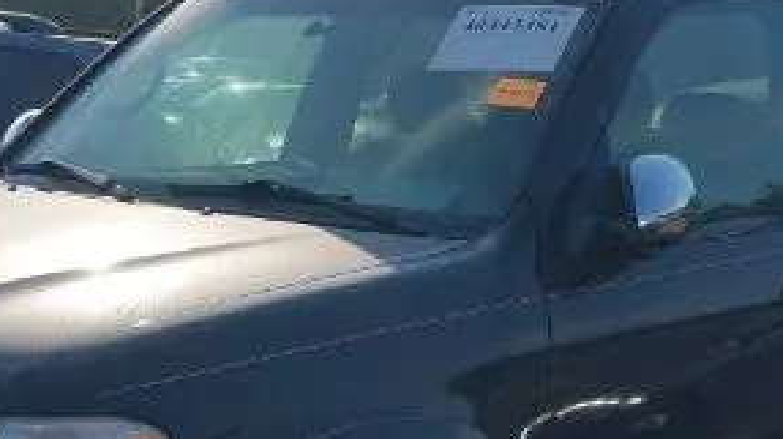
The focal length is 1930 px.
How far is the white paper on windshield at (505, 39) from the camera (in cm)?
424.2
